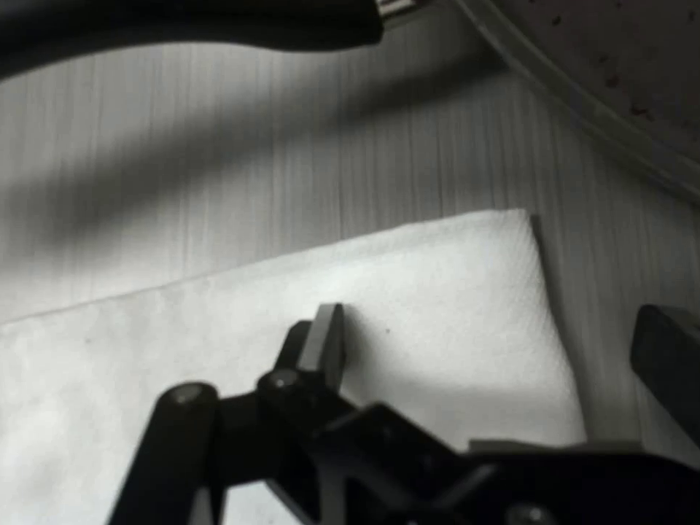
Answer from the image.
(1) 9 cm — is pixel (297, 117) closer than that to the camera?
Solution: No
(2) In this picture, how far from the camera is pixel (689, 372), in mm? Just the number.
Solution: 127
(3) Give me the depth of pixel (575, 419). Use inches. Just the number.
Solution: 6.0
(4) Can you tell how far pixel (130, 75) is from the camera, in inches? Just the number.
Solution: 7.7
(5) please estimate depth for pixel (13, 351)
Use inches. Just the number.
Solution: 7.3
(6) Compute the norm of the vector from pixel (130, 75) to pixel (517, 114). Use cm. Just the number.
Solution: 13.6
